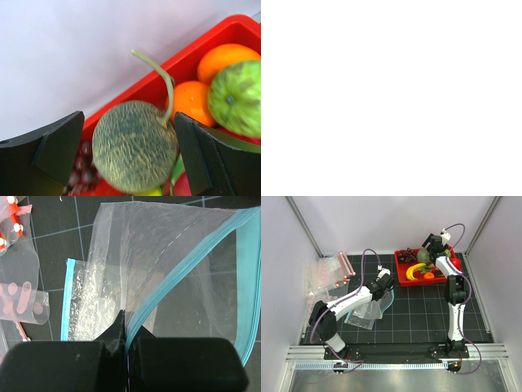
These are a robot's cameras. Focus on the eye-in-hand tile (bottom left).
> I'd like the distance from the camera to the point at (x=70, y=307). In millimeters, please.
316 mm
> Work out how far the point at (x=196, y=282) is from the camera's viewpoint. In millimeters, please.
249 mm
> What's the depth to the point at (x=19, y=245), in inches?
12.7 in
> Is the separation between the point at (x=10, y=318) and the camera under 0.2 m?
no
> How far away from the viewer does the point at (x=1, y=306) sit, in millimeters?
344 mm
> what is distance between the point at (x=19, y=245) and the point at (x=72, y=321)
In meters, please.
0.189 m
